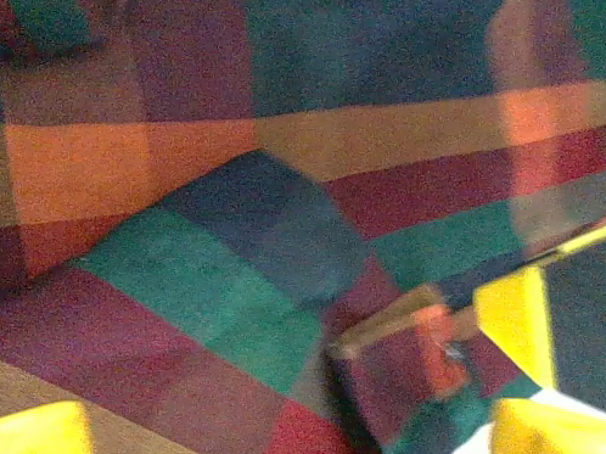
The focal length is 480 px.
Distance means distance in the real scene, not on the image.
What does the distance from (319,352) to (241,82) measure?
128 mm

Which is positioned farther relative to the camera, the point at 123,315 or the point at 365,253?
the point at 365,253

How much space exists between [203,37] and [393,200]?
0.416 ft

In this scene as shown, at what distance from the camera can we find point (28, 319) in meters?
0.143

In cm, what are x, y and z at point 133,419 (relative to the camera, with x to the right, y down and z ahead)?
(-5.9, 6.7, 16.1)

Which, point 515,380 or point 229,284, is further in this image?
point 515,380

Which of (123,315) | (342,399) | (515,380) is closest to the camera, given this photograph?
(123,315)

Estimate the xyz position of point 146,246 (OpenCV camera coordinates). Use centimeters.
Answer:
(-5.6, 0.7, 17.0)

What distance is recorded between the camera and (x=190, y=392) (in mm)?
174

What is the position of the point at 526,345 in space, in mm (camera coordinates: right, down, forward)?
(65, 35, 141)

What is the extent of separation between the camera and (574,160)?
361 millimetres

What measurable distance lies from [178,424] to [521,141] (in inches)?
11.08

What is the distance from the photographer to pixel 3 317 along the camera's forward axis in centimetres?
14.2

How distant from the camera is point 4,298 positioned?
0.150 m

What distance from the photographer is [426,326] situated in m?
0.245

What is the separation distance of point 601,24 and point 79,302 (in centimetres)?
42.2

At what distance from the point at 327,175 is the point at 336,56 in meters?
0.063

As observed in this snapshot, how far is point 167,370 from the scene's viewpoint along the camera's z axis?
169 millimetres

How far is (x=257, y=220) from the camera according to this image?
0.199m

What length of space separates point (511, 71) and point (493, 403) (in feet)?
0.696

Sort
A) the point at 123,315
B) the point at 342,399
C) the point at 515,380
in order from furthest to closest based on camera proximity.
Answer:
the point at 515,380 > the point at 342,399 > the point at 123,315

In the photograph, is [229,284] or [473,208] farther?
[473,208]

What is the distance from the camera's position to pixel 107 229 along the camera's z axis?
18.3cm
